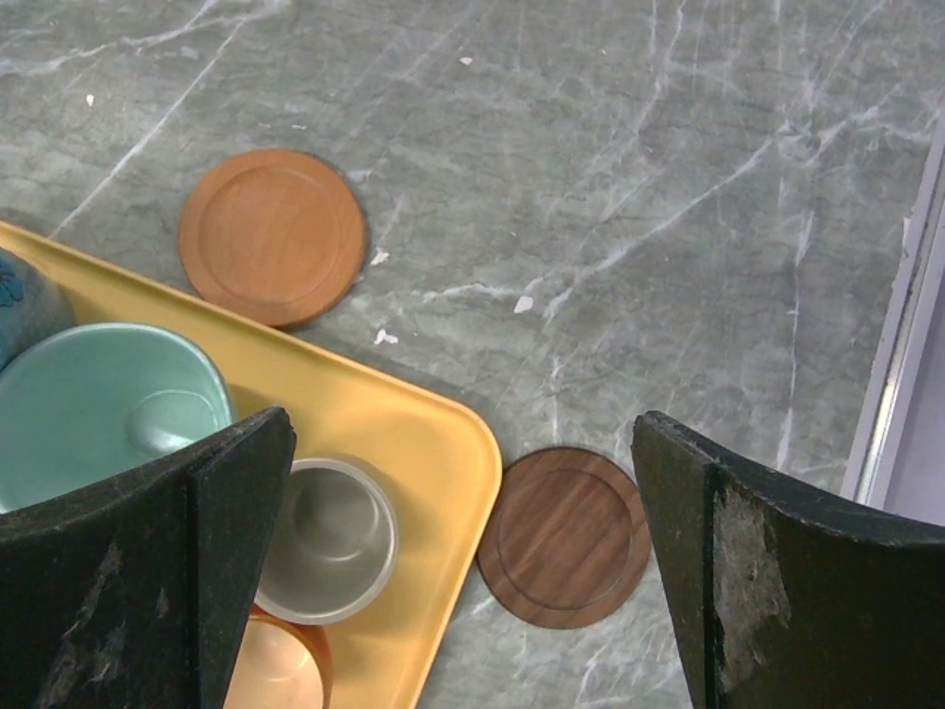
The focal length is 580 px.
Question: On which side of the gripper does the blue flowered cup located at column 34, row 306 appear in the picture, right or left?
Answer: left

Question: Suppose the gripper slides to the right. Is it moving away from the brown coaster located at column 566, row 539?
Answer: Nope.

